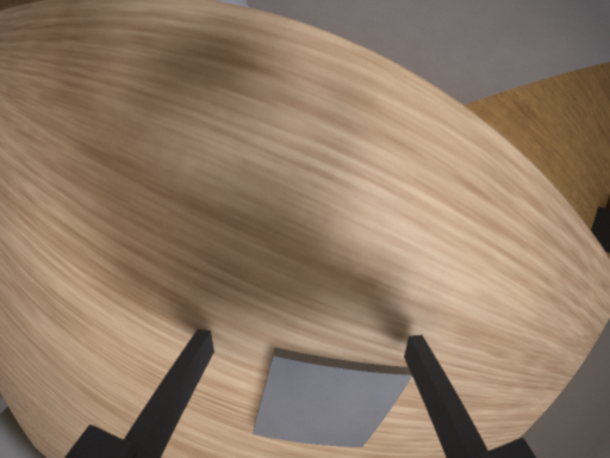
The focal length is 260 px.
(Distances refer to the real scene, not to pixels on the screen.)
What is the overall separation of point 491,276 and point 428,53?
0.619m

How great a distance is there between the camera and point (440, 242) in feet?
0.355

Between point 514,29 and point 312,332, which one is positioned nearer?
point 312,332

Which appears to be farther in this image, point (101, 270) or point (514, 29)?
point (514, 29)

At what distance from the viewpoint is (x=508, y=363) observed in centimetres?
12.7

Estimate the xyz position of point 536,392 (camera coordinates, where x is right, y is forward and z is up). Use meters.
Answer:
(0.210, 0.139, -0.148)

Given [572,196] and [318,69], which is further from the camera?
[572,196]

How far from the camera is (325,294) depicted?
11.4 centimetres

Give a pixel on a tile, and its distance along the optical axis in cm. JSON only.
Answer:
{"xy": [327, 398], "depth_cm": 12.0}

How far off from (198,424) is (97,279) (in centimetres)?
11.8

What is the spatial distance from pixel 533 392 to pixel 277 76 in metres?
0.300

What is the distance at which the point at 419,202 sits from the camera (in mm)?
104

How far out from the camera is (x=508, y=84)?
41.1 cm

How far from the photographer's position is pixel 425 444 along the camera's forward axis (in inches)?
5.72

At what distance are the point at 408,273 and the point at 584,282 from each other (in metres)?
0.164

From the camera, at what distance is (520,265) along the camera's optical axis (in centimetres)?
11.1

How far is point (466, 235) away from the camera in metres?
0.107

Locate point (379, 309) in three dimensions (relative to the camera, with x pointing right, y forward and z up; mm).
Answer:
(35, 115, -37)
